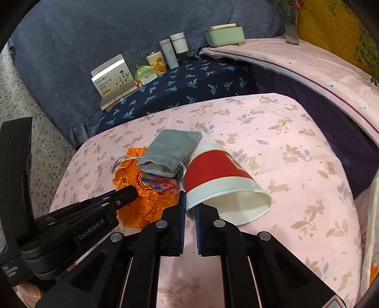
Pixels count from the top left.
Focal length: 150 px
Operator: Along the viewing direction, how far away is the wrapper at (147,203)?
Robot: 170 mm
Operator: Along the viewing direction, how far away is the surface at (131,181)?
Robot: 184 mm
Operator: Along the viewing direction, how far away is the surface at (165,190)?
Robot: 179 mm
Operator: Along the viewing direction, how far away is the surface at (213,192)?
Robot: 104 mm
